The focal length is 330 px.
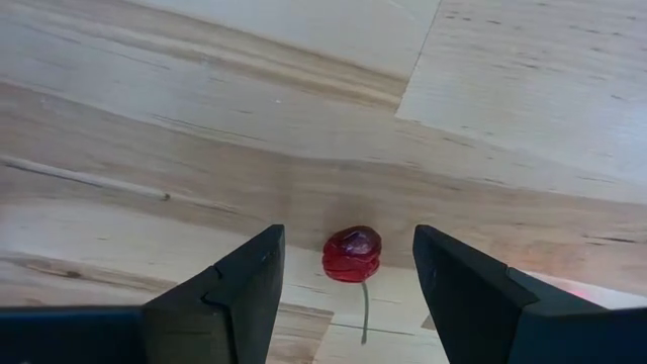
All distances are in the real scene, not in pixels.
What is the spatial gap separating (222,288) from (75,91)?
75 millimetres

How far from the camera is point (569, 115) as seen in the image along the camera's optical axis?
3.75 inches

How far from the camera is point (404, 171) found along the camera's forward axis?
0.106m

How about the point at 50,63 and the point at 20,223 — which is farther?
the point at 20,223

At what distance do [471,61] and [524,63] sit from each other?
0.047 feet

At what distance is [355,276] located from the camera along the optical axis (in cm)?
10.9

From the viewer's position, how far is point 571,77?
9.0cm

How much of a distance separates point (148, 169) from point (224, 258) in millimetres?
49

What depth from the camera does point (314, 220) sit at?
11.6 cm

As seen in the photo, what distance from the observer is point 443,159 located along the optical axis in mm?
103

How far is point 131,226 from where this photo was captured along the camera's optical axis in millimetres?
118

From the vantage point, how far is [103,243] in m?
0.122

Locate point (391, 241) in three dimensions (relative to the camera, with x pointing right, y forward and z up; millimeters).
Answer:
(24, 121, -21)

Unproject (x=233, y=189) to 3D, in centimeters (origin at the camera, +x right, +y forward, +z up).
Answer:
(-3.1, 10.9, -0.1)

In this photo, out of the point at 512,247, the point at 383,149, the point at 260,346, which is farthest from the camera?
the point at 512,247

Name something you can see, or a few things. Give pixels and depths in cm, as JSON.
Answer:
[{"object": "small red cherry", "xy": [353, 254], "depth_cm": 10.5}]

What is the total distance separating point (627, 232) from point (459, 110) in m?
0.083

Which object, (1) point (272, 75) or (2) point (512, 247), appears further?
(2) point (512, 247)
